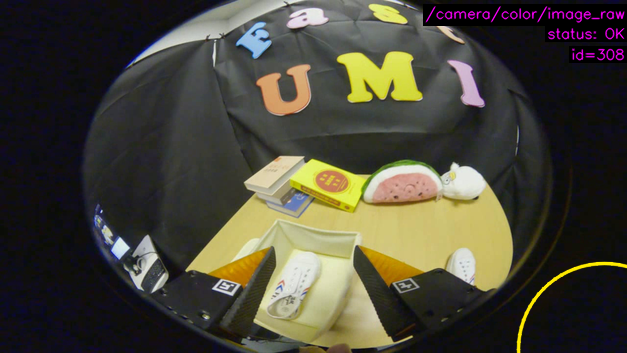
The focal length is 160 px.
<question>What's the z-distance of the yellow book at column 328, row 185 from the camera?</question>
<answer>About 560 millimeters.</answer>
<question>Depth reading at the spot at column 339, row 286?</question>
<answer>About 277 millimeters.</answer>
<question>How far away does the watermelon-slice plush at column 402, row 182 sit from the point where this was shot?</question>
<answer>About 458 millimeters.</answer>
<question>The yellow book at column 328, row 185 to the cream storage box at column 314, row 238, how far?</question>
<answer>About 276 millimeters.</answer>
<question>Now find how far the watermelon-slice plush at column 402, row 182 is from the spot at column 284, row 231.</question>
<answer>About 391 millimeters.</answer>
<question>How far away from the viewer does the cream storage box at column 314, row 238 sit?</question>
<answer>About 317 millimeters.</answer>
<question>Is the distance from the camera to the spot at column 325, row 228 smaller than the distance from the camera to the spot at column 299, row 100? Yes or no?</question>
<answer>Yes.</answer>
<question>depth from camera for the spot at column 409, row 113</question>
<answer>About 571 millimeters.</answer>
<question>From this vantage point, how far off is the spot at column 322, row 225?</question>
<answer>About 496 millimeters.</answer>
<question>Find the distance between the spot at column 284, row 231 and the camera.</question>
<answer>About 344 millimeters.</answer>
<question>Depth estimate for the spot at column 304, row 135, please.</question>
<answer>About 805 millimeters.</answer>
